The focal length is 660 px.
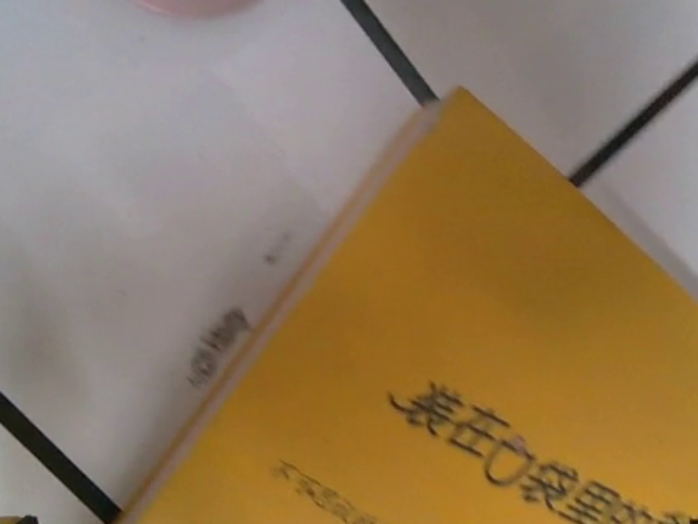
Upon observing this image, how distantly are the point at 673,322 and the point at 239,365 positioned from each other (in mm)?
88

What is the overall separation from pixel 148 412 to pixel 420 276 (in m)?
0.058

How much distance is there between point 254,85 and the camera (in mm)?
129

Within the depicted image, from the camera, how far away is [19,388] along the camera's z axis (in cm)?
11.9

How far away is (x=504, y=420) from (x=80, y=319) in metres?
0.082

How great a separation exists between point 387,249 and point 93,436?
6.5 cm

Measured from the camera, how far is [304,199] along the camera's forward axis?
0.131 metres

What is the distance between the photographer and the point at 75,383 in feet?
0.396

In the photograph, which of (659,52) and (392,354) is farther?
(659,52)

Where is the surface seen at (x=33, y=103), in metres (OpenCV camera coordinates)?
(-0.056, -0.028, 0.120)

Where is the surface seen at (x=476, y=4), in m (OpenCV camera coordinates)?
(0.026, -0.053, 0.139)

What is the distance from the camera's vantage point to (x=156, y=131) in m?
0.124

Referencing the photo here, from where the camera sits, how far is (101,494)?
0.121 metres

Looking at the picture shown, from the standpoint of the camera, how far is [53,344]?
120 mm

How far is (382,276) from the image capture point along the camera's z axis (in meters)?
0.118

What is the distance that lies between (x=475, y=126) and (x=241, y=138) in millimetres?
44

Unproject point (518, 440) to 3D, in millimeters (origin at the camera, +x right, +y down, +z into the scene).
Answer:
(33, 34, 124)

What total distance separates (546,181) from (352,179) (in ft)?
0.123

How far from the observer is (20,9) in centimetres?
11.9

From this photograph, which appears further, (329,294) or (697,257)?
(697,257)
